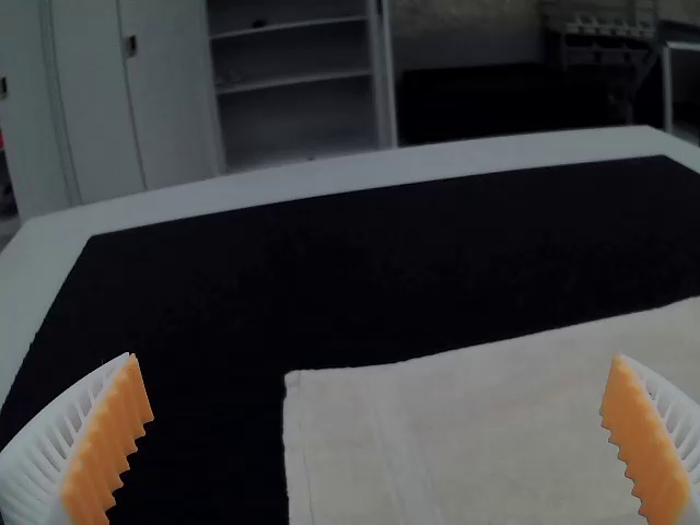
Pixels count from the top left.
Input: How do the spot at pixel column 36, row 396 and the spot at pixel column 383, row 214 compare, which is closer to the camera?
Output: The spot at pixel column 36, row 396.
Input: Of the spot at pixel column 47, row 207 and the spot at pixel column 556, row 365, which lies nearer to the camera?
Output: The spot at pixel column 556, row 365.
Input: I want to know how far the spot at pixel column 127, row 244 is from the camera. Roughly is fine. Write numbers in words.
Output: Thirty-one inches.
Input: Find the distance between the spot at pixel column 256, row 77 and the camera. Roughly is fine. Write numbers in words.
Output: One hundred forty-four inches.
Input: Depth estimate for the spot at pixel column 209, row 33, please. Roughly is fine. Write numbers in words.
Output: One hundred thirty-four inches.
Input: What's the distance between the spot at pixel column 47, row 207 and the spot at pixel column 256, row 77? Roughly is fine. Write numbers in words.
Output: Sixty-three inches.
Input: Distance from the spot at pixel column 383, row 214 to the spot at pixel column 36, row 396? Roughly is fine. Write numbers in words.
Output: Twenty inches.
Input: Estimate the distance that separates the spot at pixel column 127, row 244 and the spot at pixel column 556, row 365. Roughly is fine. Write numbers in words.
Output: Twenty-four inches.
